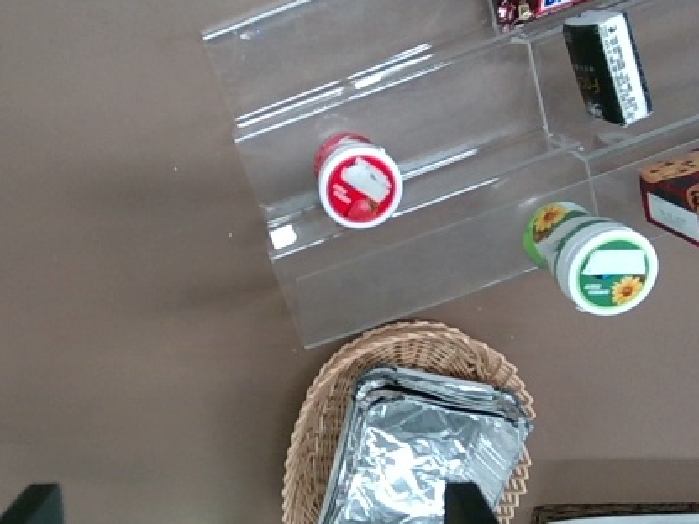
camera depth of the spot at pixel (269,308):
0.626 meters.
the spot at pixel (506,356) distance from lens:
0.661 meters.
the spot at pixel (84,136)–the spot at pixel (158,454) distance:
0.318 meters.
the spot at pixel (84,136) z-depth:
0.556 meters.
